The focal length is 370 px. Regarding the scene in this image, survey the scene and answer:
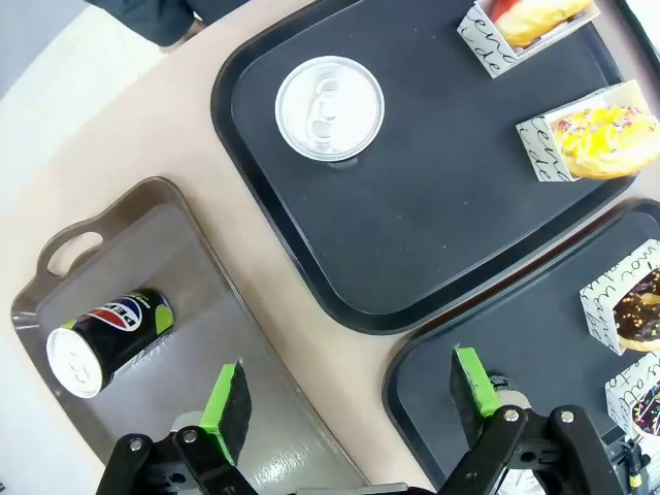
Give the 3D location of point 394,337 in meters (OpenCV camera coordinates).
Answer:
(0.049, 0.061, 0.312)

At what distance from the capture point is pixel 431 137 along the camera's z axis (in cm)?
27.3

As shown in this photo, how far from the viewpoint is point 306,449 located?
33.8 cm

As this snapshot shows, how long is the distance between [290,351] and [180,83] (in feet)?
0.83

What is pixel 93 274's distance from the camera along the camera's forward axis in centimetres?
30.8

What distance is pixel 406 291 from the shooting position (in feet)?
0.98

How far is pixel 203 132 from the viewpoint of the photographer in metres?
0.28

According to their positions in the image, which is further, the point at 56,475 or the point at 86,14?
the point at 86,14

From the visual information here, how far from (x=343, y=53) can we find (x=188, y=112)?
13.7 cm

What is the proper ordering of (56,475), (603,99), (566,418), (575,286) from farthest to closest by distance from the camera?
(56,475) → (575,286) → (603,99) → (566,418)

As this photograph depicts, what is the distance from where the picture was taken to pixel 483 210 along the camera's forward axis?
0.28 meters

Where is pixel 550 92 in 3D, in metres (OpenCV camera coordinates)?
(0.182, -0.148, 0.258)

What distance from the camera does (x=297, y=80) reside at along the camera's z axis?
6.27 inches

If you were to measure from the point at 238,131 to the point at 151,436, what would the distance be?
33.0cm

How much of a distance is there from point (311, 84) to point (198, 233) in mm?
181

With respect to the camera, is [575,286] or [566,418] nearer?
[566,418]

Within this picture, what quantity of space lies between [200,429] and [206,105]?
26.5cm

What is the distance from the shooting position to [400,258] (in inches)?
11.58

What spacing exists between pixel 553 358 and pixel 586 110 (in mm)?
226

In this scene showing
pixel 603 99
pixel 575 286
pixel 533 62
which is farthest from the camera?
pixel 575 286

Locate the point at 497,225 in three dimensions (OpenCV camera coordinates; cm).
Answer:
(13.2, -3.4, 28.5)

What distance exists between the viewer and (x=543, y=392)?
0.32m
